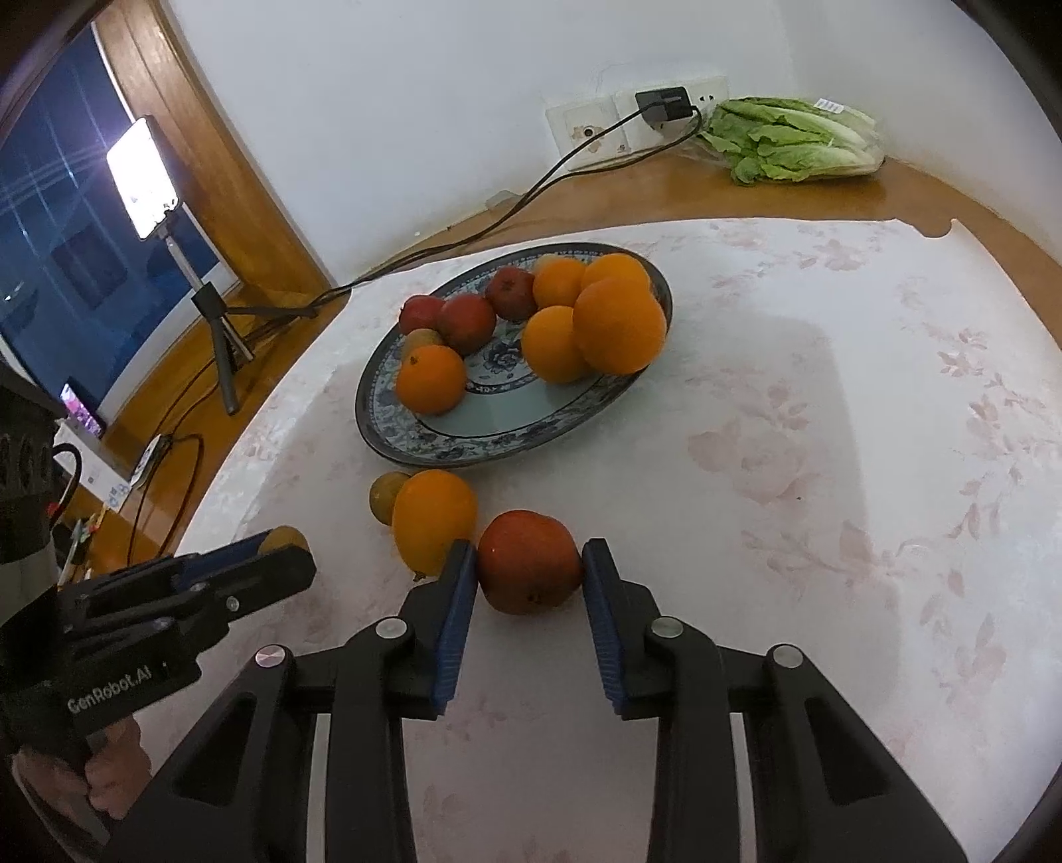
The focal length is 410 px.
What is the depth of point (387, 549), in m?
0.165
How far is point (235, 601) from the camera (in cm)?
10.2
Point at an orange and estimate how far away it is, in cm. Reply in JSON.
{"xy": [617, 322], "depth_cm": 13.2}
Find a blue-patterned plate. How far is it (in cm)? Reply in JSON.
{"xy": [510, 411], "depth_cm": 18.4}
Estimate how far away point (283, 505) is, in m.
0.210
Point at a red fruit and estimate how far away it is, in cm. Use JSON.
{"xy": [466, 318], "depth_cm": 20.4}
